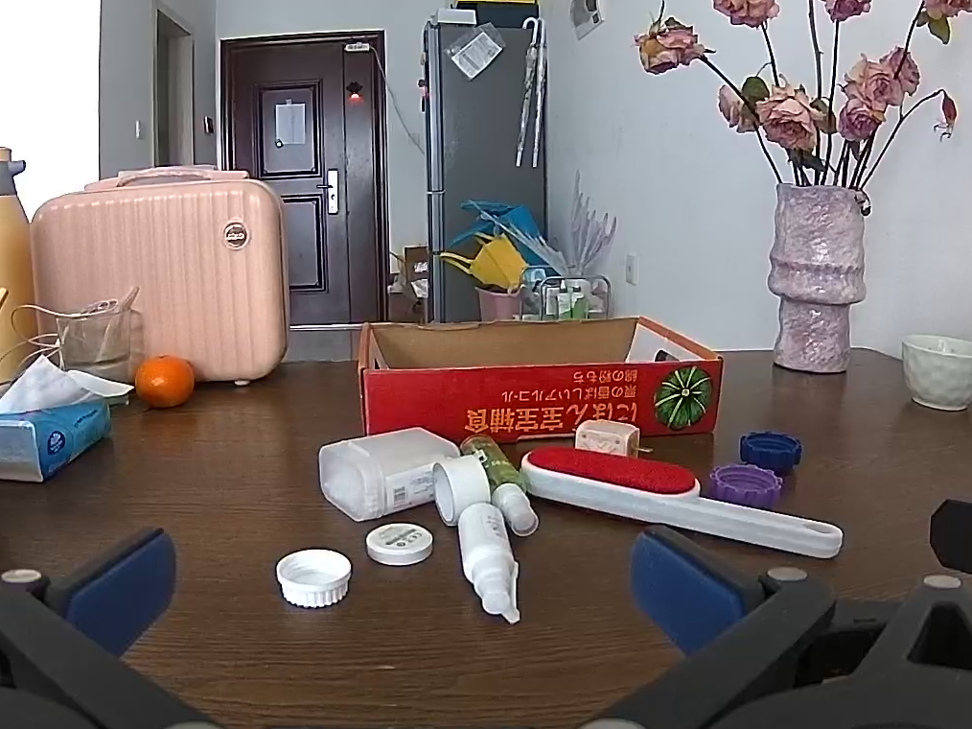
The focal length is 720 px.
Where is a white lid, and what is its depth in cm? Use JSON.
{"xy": [401, 541], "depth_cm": 43.6}
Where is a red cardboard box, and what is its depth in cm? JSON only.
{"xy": [507, 381], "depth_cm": 60.7}
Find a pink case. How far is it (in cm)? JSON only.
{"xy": [198, 243], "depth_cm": 78.2}
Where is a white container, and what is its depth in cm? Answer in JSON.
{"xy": [374, 477], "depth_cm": 47.6}
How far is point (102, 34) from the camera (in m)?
2.74
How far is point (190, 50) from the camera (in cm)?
416.9
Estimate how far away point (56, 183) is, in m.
2.81
